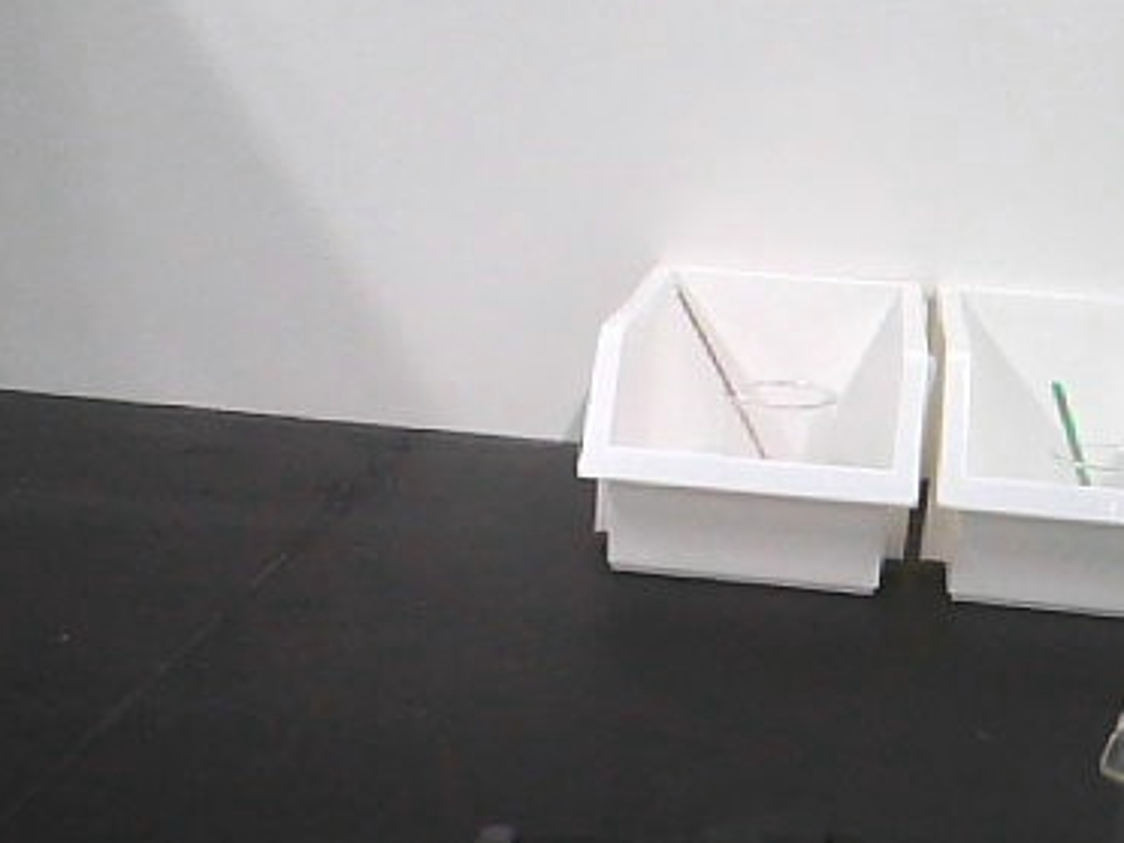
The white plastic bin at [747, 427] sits 0.804m from the camera.
